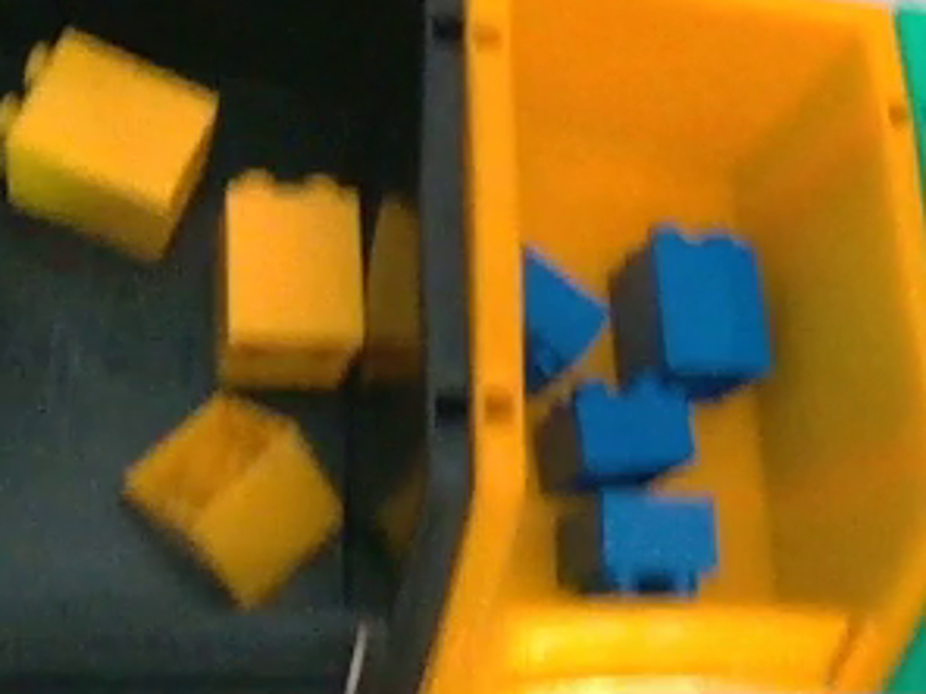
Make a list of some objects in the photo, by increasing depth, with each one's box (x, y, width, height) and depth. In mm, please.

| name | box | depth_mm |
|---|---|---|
| yellow toy block | [125, 394, 216, 209] | 271 |
| yellow toy block | [363, 197, 59, 184] | 277 |
| yellow toy block | [219, 172, 147, 216] | 289 |
| blue toy block | [557, 491, 159, 106] | 299 |
| blue toy block | [538, 378, 156, 113] | 307 |
| blue toy block | [522, 247, 85, 144] | 313 |
| blue toy block | [610, 225, 160, 175] | 329 |

